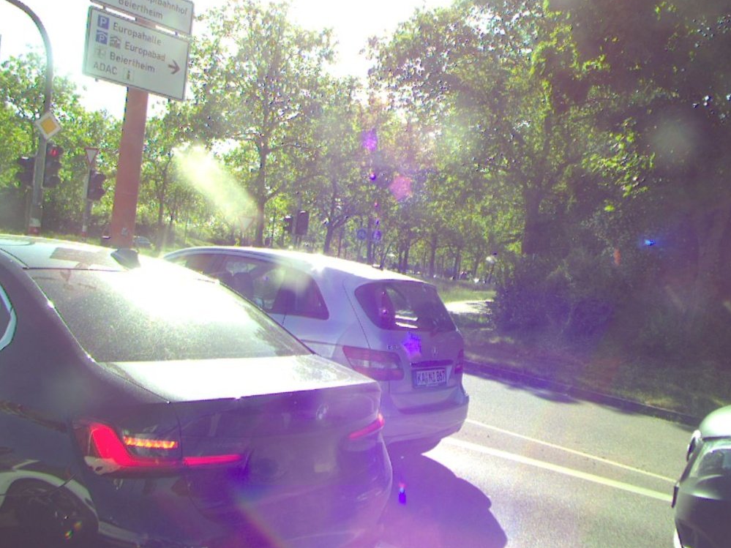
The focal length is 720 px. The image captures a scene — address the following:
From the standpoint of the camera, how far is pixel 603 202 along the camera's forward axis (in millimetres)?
15802

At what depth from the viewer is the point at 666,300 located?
612 inches

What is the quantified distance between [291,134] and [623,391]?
26.7 meters

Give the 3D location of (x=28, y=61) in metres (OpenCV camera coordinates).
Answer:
(-18.56, -11.29, 40.18)

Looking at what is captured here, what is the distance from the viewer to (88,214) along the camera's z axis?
76.2 metres

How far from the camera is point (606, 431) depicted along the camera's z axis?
29.4 ft

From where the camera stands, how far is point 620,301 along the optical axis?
15391mm

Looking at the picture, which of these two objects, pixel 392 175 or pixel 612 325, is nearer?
pixel 612 325

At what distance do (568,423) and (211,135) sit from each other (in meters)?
27.3

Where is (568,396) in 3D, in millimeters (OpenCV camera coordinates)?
(3341, 1940, 11801)

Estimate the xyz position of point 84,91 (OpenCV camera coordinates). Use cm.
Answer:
(-1576, -989, 4095)

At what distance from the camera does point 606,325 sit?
15548 mm

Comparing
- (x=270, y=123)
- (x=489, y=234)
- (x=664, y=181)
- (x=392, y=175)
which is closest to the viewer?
(x=664, y=181)

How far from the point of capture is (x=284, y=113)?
33265mm

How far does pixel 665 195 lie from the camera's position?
41.4 feet

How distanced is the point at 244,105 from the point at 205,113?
2219 millimetres

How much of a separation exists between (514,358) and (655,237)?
5153 millimetres

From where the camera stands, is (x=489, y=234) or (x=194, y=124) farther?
(x=489, y=234)

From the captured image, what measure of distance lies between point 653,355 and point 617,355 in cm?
71

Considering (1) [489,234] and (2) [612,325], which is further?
(1) [489,234]

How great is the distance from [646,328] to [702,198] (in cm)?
294

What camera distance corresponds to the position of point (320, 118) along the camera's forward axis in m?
33.5

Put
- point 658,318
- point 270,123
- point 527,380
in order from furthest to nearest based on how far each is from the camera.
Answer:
point 270,123 > point 658,318 > point 527,380
